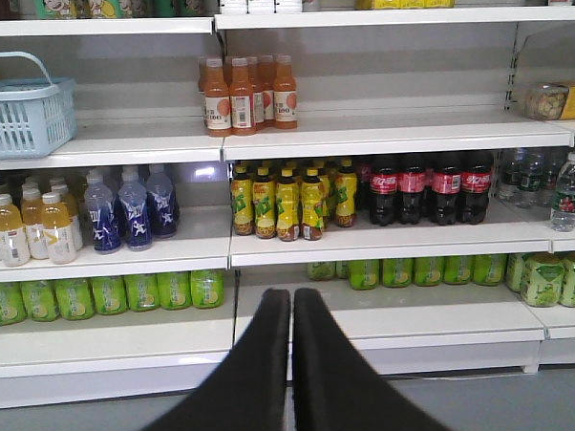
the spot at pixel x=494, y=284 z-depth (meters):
1.55
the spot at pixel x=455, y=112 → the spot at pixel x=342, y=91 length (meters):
0.36
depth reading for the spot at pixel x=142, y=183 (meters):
1.30
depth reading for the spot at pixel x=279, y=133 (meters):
1.28
